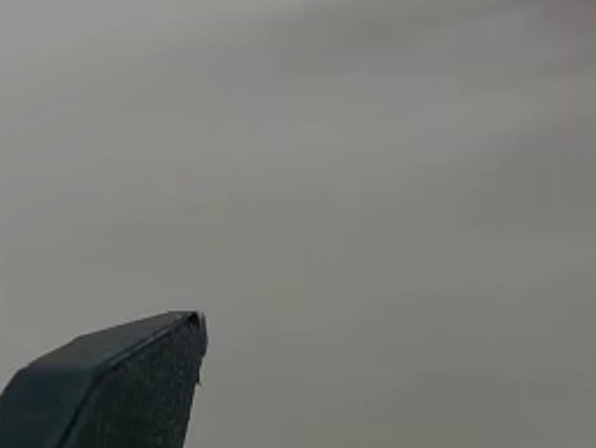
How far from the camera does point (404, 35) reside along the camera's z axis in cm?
34.1

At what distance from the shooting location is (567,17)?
1.126 feet

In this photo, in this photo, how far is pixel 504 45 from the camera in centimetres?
33.0

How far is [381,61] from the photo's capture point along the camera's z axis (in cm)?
32.8

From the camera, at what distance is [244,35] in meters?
0.351

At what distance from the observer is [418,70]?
1.055ft

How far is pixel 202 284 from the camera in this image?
0.243 m
